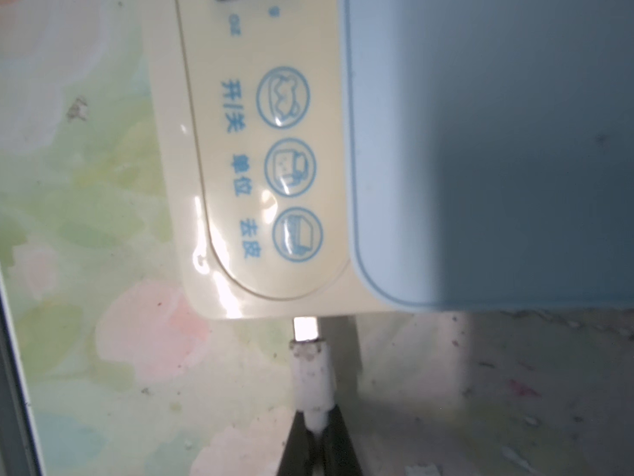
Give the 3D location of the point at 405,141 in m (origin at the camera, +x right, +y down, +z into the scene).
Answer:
(0.019, -0.019, 0.064)

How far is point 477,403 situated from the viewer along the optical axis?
0.09m

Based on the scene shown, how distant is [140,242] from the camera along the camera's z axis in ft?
0.32

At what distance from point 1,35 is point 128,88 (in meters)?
0.04

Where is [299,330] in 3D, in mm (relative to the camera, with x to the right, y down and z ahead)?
(-5, 25, 84)

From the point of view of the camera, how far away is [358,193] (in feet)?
0.21

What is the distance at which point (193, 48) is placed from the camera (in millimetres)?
73

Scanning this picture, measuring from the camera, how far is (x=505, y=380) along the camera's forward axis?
0.09 meters

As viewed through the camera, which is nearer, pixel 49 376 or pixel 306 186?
pixel 306 186

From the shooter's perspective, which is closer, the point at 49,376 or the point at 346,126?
the point at 346,126

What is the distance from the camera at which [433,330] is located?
0.09 m

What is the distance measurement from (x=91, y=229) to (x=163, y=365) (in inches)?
1.97

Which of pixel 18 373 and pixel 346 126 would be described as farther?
pixel 18 373

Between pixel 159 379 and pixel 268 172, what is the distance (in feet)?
0.27

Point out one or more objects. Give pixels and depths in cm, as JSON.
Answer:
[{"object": "plug", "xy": [312, 368], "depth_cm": 8.1}, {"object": "scale", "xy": [252, 162], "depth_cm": 7.3}]

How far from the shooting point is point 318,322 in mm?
87

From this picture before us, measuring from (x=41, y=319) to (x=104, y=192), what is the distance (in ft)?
0.17

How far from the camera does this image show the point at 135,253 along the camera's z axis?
0.317ft
